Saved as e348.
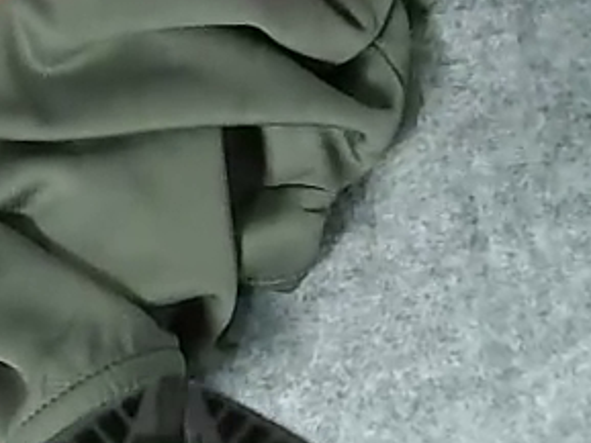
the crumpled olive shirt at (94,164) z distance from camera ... 0.22 m
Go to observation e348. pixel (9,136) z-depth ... 0.22 m
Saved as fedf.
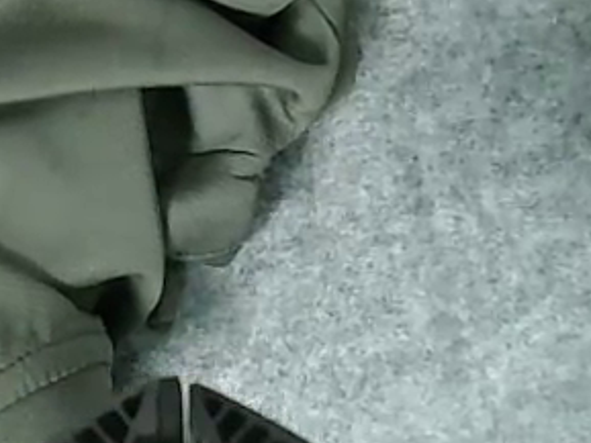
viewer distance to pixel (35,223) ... 0.20 m
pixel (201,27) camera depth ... 0.20 m
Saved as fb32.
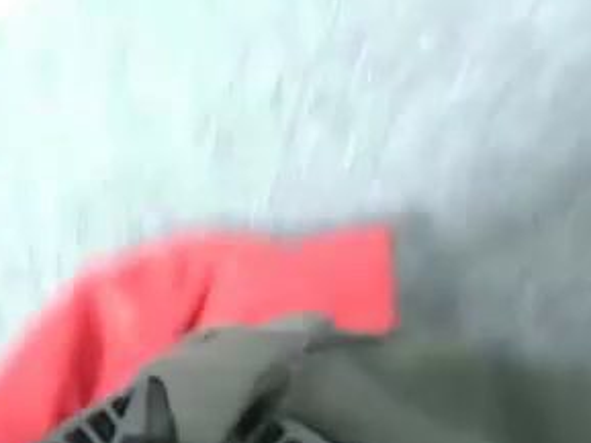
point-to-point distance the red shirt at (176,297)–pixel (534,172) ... 0.14 m
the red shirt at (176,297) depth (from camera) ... 0.34 m
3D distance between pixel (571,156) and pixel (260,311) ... 0.12 m
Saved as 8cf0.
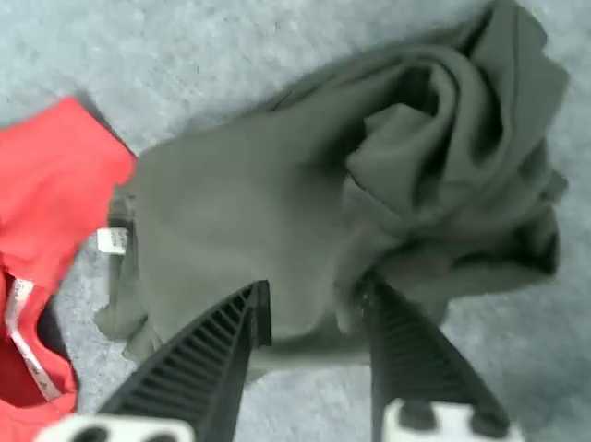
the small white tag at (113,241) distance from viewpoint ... 0.25 m
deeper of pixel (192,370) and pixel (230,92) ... pixel (230,92)
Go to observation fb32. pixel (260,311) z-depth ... 0.33 m
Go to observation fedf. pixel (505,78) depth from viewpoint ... 0.23 m
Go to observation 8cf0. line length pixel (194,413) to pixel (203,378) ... 0.01 m
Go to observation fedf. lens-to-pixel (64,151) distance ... 0.20 m
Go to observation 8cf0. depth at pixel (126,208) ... 0.24 m
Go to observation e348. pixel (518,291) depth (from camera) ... 0.25 m
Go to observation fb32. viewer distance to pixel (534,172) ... 0.32 m
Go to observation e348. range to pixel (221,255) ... 0.23 m
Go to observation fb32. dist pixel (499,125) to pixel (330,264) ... 0.08 m
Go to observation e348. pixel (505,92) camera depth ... 0.25 m
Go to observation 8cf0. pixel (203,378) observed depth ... 0.09 m
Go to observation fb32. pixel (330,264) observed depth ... 0.33 m
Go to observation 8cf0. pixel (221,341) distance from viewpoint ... 0.10 m
